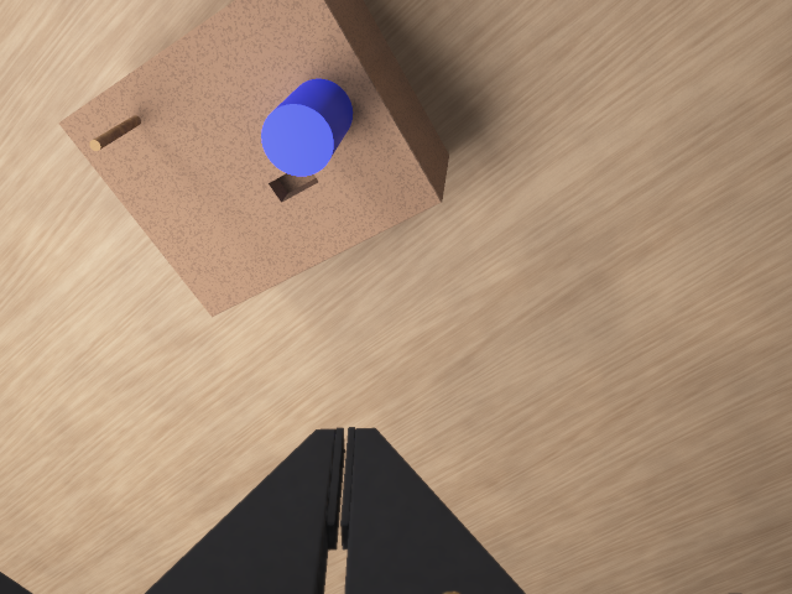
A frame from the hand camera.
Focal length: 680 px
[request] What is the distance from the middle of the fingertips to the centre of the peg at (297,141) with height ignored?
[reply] 5.1 centimetres
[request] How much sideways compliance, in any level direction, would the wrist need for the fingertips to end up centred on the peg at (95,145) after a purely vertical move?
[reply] 14.0 centimetres
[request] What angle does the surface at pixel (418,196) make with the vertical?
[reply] 90 deg
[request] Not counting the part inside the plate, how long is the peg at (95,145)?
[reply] 4.0 centimetres
